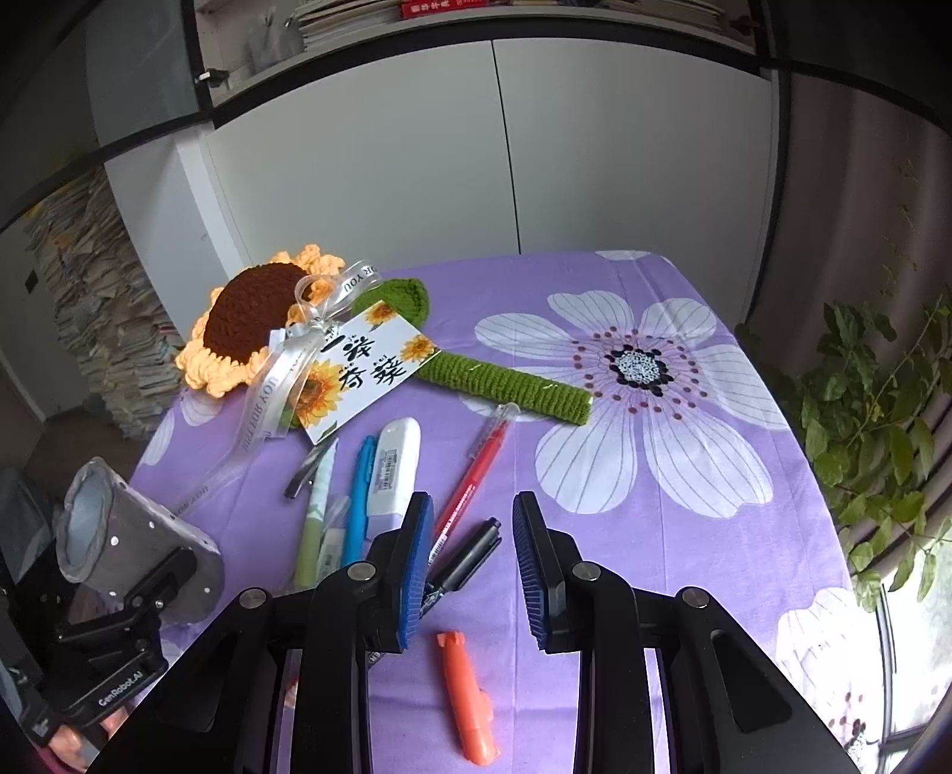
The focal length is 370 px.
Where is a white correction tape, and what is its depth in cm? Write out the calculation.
Location: (393, 471)
Opposite edges: (371, 475), (414, 482)
Apparent size = sqrt((414 - 371)^2 + (482 - 475)^2) = 44 px
Physical size: about 2.6 cm
Distance from the camera = focal length * physical size / apparent size = 370 * 2.6 / 44 = 21.9 cm
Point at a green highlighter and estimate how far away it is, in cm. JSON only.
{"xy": [313, 530], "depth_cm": 18.1}
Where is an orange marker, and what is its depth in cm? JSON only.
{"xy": [467, 697], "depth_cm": 12.0}
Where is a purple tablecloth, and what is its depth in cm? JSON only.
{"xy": [685, 536], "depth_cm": 16.5}
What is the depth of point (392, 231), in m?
0.585
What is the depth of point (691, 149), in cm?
43.4
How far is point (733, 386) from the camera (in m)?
0.229
